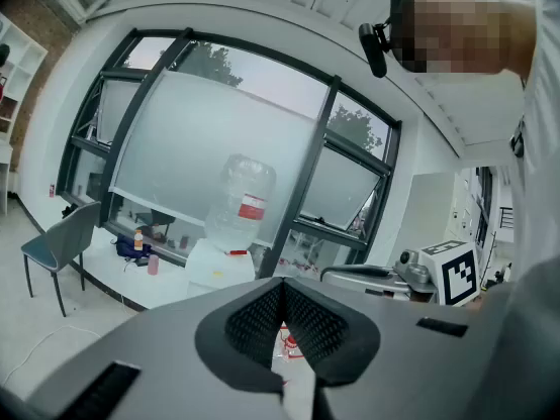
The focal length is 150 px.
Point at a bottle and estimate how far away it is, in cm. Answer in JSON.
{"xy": [232, 222], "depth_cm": 61.7}
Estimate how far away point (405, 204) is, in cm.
120.4
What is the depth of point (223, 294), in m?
0.078
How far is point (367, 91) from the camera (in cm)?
133.4
